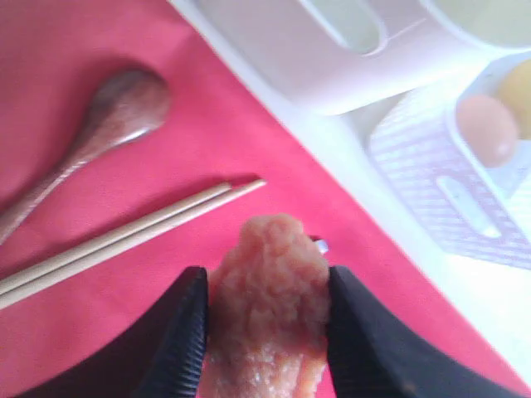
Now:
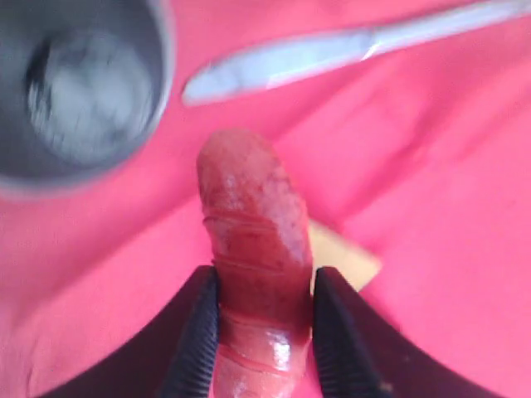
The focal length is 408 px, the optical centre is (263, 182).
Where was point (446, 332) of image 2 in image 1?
out of view
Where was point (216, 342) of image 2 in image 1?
on the gripper
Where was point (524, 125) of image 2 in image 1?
hidden
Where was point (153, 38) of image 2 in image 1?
out of view
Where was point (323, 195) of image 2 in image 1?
out of view
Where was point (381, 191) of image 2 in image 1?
out of view
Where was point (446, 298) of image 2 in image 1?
out of view
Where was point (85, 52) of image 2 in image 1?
out of view
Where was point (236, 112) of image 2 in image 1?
out of view
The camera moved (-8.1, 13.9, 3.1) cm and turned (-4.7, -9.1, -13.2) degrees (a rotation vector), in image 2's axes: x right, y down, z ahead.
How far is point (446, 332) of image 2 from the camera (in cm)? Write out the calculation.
In image 1: out of view, so can't triangulate
Estimated depth ~ 24.5 cm
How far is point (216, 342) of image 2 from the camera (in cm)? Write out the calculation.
In image 1: it moves with the camera, so can't triangulate
Estimated depth ~ 7.8 cm
